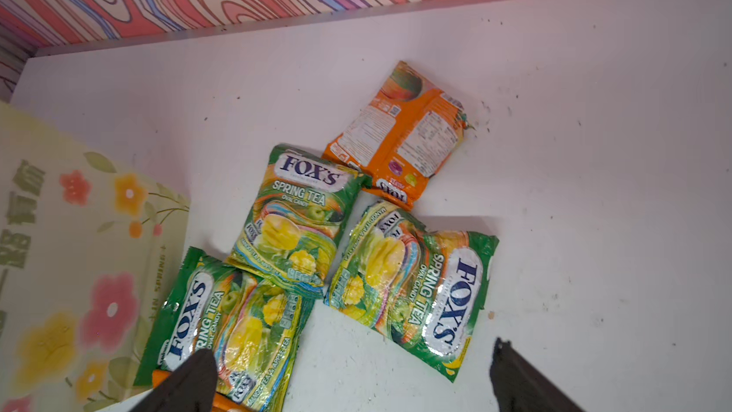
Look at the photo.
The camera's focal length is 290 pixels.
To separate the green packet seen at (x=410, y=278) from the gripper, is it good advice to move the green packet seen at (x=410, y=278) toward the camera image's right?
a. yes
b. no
a. yes
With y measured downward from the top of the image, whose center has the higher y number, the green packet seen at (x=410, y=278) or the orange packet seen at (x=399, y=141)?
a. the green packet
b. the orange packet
a. the green packet
